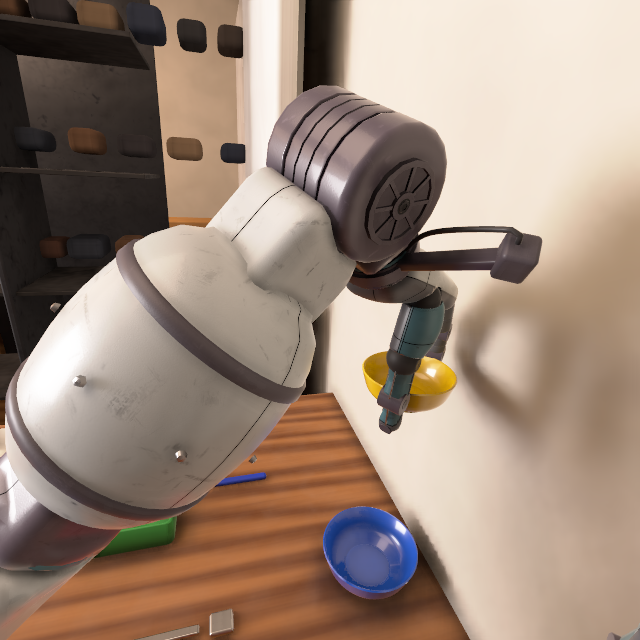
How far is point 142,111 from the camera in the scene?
1.652 meters

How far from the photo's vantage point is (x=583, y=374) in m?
0.312

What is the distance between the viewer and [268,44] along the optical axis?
0.834 m

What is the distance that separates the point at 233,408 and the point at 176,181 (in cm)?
334.7

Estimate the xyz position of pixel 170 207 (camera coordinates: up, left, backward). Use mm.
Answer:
(942, 1252, -3160)

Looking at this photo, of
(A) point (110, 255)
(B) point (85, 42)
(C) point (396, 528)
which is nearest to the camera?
(C) point (396, 528)

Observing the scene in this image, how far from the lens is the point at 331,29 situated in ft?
2.930

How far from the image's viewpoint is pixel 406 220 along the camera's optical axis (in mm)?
217

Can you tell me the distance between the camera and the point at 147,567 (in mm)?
544

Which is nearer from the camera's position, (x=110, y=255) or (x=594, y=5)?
(x=594, y=5)

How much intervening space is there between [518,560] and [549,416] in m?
0.168

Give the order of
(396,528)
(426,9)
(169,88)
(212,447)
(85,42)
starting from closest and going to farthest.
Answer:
(212,447), (426,9), (396,528), (85,42), (169,88)

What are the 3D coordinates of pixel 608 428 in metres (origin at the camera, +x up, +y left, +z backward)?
(-0.085, -0.225, -0.294)

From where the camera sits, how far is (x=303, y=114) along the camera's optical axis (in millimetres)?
207

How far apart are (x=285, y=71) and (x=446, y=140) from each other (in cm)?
47.5

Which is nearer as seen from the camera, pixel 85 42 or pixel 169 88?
pixel 85 42

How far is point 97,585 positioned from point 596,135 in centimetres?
76.0

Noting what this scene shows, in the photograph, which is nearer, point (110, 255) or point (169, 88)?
point (110, 255)

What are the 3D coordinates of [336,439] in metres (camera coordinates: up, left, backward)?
(-0.264, -0.037, -0.835)

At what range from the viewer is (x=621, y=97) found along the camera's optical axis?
0.899 ft

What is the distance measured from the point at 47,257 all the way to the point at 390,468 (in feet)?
4.989

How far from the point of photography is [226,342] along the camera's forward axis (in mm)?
178

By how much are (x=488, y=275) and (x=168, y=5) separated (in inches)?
134.67
